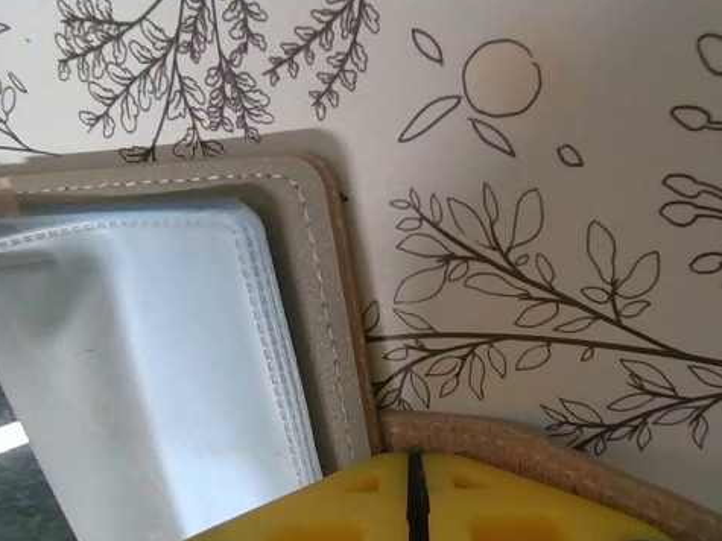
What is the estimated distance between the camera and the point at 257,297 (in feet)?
0.28

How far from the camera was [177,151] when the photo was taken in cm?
8.9

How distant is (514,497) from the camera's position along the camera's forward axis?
73 millimetres

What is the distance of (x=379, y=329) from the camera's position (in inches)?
3.42

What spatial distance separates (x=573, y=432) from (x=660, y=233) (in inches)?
1.22

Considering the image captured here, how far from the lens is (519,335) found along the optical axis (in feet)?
0.26

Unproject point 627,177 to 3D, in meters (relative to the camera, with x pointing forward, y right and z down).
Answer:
(0.064, 0.030, -0.011)

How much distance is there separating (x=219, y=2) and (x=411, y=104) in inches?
1.12

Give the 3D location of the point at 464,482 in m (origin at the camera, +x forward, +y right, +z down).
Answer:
(0.080, 0.014, 0.028)

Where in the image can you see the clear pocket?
[134,374]

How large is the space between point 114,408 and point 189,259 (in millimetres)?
37

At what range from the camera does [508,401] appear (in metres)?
0.08

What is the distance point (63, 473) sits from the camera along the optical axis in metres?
0.12

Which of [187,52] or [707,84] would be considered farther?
[187,52]

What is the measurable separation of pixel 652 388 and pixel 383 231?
0.04 metres

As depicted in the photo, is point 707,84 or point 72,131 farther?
point 72,131

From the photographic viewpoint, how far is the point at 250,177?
0.270 ft

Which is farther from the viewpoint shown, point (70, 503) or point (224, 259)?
point (70, 503)
